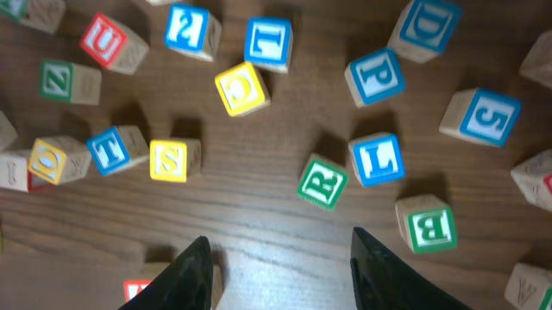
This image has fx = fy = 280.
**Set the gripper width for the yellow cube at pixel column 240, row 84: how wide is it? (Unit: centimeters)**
3.2 cm

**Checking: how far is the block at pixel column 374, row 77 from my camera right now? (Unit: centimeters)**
18.7 cm

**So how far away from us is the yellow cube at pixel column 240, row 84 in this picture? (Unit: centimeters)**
19.9 cm

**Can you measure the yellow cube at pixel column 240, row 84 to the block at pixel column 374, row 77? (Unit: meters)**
0.092 m

